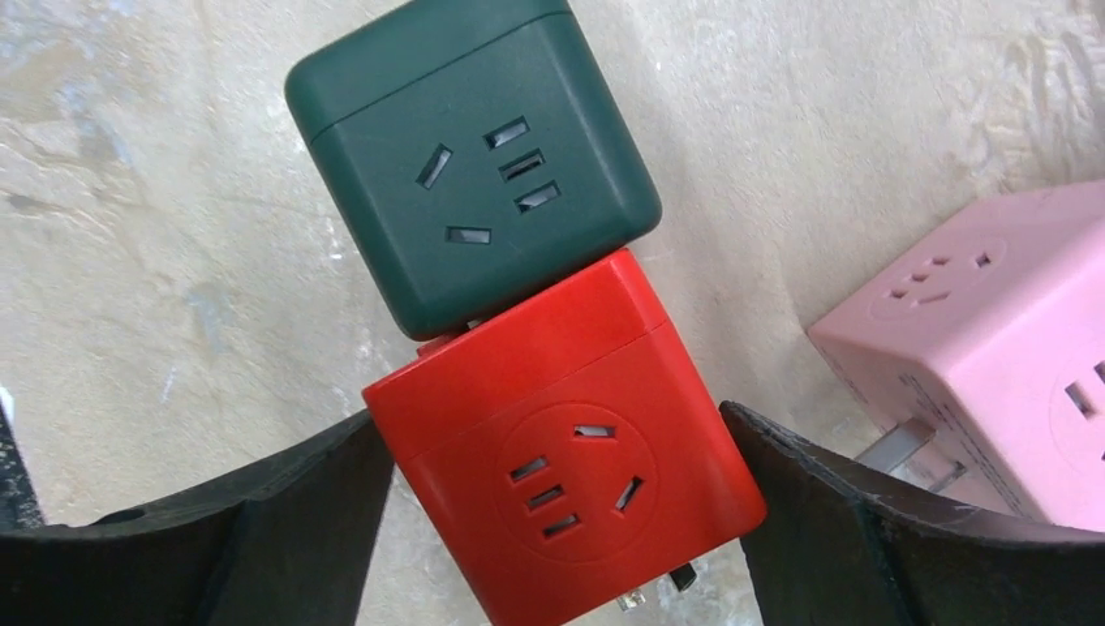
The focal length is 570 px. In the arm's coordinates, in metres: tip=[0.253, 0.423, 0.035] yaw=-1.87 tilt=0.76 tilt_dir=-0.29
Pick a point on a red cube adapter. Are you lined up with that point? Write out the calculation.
Red cube adapter: pixel (568, 450)
Going straight down, the gripper lands at: (555, 421)
Gap right in the image ≈ 0.004 m
Gap up in the image ≈ 0.005 m (measured parallel to the ground, though from here the point appears below the landing spot)
Image right, in the arm's axes = (cos(yaw), sin(yaw)) = (cos(-1.87), sin(-1.87)) = (-0.295, -0.956)
Image up, in the arm's axes = (-sin(yaw), cos(yaw)) = (0.956, -0.295)
Move = gap right × image right + gap up × image up = 0.004 × (-0.295, -0.956) + 0.005 × (0.956, -0.295) = (0.004, -0.005) m
Goal = tip + move = (0.253, 0.423) + (0.004, -0.005) = (0.257, 0.418) m
Length of the move = √(0.004² + (-0.005)²) = 0.006 m
Lined up (within 0.02 m)? 0.006 < 0.02, so yes
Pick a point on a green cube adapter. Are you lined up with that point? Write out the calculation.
Green cube adapter: pixel (472, 164)
Going straight down, the gripper lands at: (555, 421)
Gap right in the image ≈ -0.013 m
Gap up in the image ≈ 0.057 m
Image right, in the arm's axes = (cos(yaw), sin(yaw)) = (cos(-1.87), sin(-1.87)) = (-0.295, -0.956)
Image up, in the arm's axes = (-sin(yaw), cos(yaw)) = (0.956, -0.295)
Move = gap right × image right + gap up × image up = -0.013 × (-0.295, -0.956) + 0.057 × (0.956, -0.295) = (0.058, -0.004) m
Goal = tip + move = (0.253, 0.423) + (0.058, -0.004) = (0.311, 0.419) m
Length of the move = √(0.058² + (-0.004)²) = 0.058 m
Lined up (within 0.02 m)? 0.058 ≥ 0.02, so no
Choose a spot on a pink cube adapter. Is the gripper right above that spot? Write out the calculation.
Pink cube adapter: pixel (1005, 338)
Going straight down, the gripper lands at: (555, 421)
Gap right in the image ≈ 0.084 m
Gap up in the image ≈ 0.026 m
Image right, in the arm's axes = (cos(yaw), sin(yaw)) = (cos(-1.87), sin(-1.87)) = (-0.295, -0.956)
Image up, in the arm's axes = (-sin(yaw), cos(yaw)) = (0.956, -0.295)
Move = gap right × image right + gap up × image up = 0.084 × (-0.295, -0.956) + 0.026 × (0.956, -0.295) = (0.000, -0.088) m
Goal = tip + move = (0.253, 0.423) + (0.000, -0.088) = (0.253, 0.335) m
Length of the move = √(0.000² + (-0.088)²) = 0.088 m
Lined up (within 0.02 m)? 0.088 ≥ 0.02, so no
